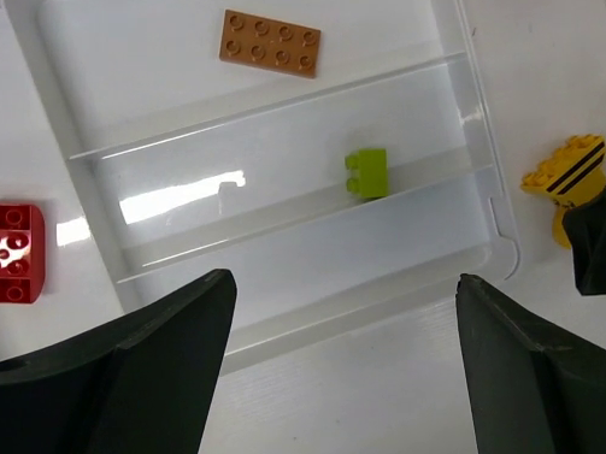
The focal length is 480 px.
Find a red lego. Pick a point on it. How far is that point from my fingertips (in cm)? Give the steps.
Where the fingertips would meet: at (339, 282), depth: about 14.9 cm
Red lego: at (10, 230), depth: about 28.9 cm
Ahead = object depth - fingertip depth = 28.9 - 14.9 = 14.0 cm
Right of the fingertips: about -20.9 cm
Down from the fingertips: about -1.6 cm
Total distance = sqrt(ahead^2 + right^2 + down^2) = sqrt(14.0^2 + (-20.9)^2 + (-1.6)^2) = 25.2 cm
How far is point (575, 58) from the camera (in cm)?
37.2
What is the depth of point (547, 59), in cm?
36.8
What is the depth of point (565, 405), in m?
0.07
